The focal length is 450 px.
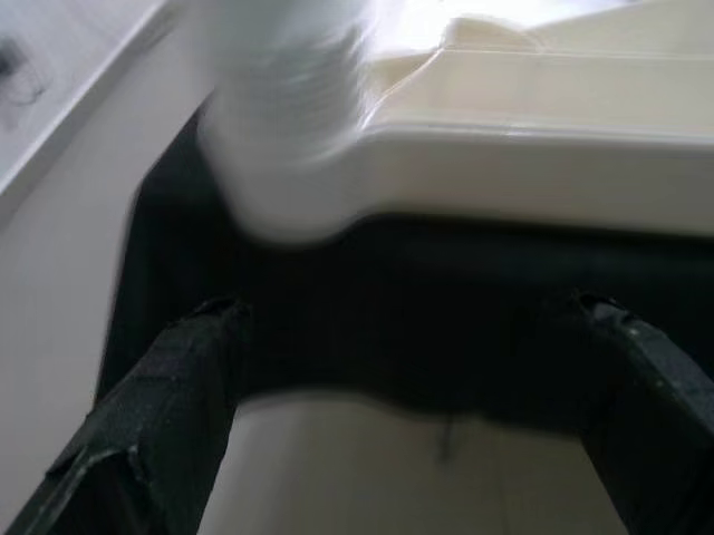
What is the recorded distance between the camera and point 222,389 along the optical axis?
0.081 meters

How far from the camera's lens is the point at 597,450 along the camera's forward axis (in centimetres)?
7.8

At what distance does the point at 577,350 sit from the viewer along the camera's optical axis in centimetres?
8.3

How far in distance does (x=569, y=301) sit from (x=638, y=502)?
0.035 m

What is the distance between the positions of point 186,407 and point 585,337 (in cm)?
6.8

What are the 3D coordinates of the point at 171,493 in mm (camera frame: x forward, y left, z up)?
(63, 26, -32)

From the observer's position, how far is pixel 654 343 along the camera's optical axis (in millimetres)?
72

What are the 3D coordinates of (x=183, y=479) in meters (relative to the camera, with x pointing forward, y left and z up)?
(0.067, 0.026, -0.032)

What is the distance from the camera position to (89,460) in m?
0.055

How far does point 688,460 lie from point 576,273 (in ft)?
0.393

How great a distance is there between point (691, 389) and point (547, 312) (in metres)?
0.034

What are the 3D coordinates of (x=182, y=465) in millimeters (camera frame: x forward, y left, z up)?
(66, 26, -29)

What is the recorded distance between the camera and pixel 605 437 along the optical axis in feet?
0.248

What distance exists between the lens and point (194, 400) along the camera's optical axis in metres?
0.069

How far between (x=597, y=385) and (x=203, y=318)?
0.233 ft

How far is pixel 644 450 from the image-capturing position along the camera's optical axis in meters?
0.067

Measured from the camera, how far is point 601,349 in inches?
3.00

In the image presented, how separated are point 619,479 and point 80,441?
81 mm
